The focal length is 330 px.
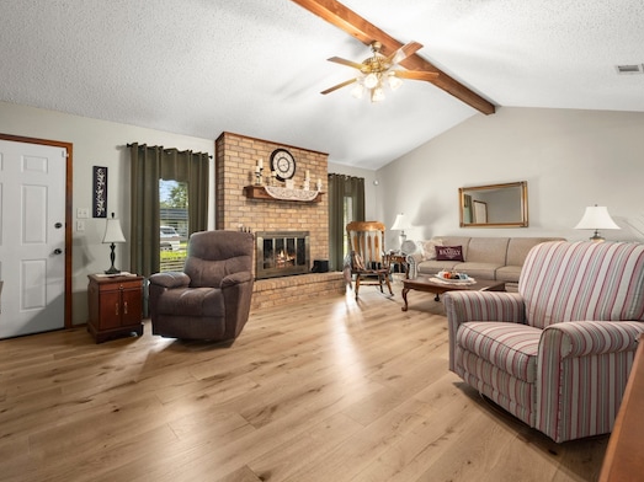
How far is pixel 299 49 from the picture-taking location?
3082 millimetres

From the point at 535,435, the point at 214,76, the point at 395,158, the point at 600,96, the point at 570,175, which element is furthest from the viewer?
the point at 395,158

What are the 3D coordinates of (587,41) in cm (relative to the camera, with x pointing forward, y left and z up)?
(279, -208, 159)

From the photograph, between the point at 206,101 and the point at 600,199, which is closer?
the point at 206,101

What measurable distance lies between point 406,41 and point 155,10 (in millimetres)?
2263

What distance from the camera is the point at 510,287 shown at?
4522 millimetres

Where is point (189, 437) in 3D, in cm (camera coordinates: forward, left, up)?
(158, 65, -95)

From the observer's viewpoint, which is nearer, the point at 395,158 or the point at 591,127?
the point at 591,127

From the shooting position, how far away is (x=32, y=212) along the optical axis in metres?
2.98

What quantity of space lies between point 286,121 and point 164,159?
1.63 meters

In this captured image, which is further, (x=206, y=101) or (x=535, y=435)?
(x=206, y=101)

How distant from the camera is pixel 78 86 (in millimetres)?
2858

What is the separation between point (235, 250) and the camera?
10.8ft

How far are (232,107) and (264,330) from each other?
253 cm

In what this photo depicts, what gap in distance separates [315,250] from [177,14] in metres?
3.73

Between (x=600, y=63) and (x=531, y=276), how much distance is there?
2320mm

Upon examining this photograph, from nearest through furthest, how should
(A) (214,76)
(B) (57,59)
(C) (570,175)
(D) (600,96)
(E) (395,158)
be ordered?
1. (B) (57,59)
2. (A) (214,76)
3. (D) (600,96)
4. (C) (570,175)
5. (E) (395,158)

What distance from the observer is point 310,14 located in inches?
104

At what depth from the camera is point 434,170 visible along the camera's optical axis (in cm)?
620

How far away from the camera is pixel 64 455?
141 centimetres

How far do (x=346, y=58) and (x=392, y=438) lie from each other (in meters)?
3.34

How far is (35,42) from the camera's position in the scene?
2298mm

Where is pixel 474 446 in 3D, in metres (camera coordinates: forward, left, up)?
(1.61, -0.69, -0.94)
